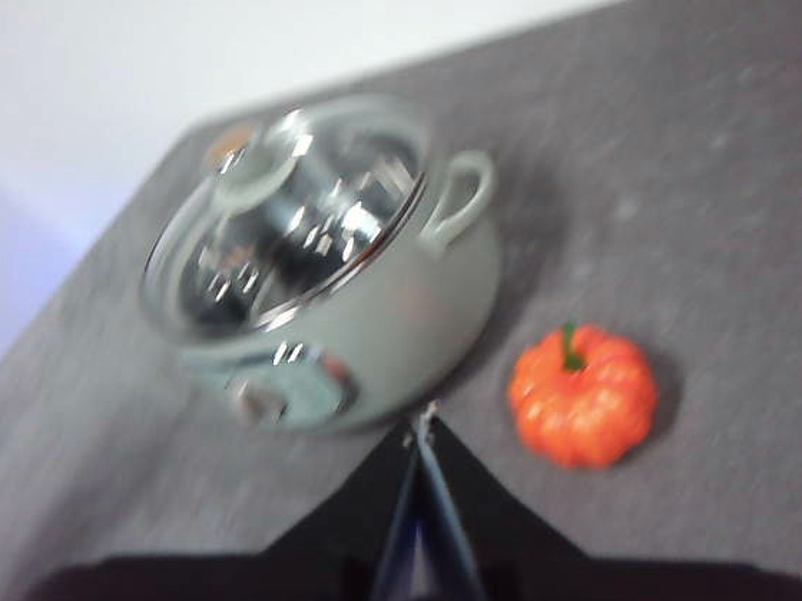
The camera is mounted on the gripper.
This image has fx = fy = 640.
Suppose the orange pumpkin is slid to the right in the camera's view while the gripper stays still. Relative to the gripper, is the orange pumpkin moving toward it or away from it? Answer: away from it
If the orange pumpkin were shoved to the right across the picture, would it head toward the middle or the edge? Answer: the edge
